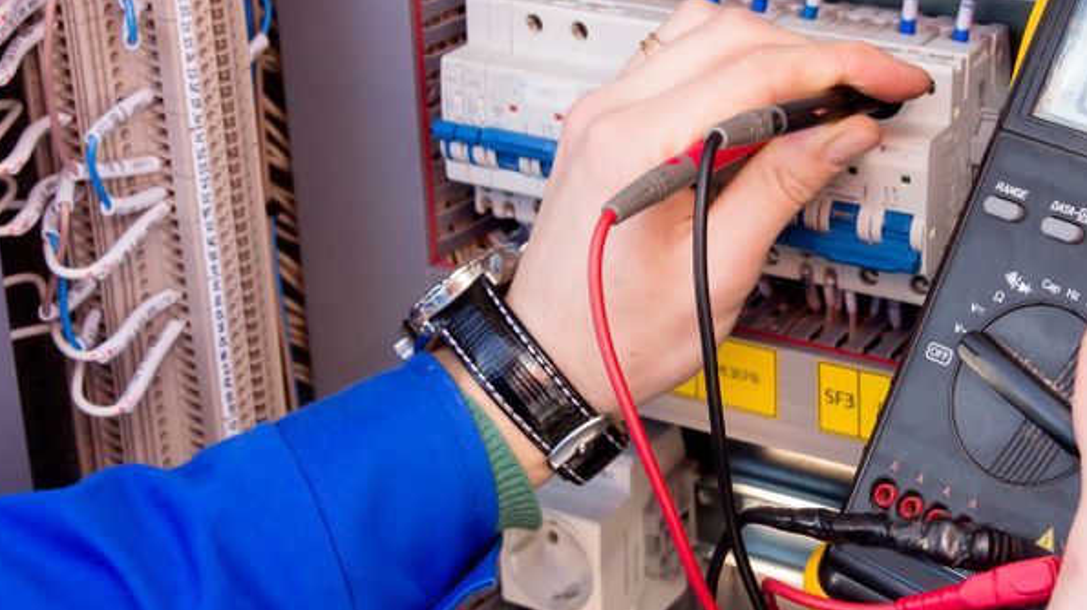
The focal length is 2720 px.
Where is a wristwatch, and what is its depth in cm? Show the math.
Location: (512, 366)
Endpoints: (439, 283), (603, 468)
Size in the image = sqrt((603 - 439)^2 + (468 - 283)^2) = 247 px
Actual size: about 6.1 cm
Distance = focal length * actual size / size in the image = 2720 * 6.1 / 247 = 67.2 cm
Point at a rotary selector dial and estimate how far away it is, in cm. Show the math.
Location: (1018, 393)
Endpoints: (1011, 483), (1027, 305)
Size in the image = sqrt((1027 - 1011)^2 + (483 - 305)^2) = 179 px
Actual size: about 4.0 cm
Distance = focal length * actual size / size in the image = 2720 * 4.0 / 179 = 60.8 cm
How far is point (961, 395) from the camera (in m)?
0.618
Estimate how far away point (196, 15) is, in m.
0.731
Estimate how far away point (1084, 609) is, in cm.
53.7
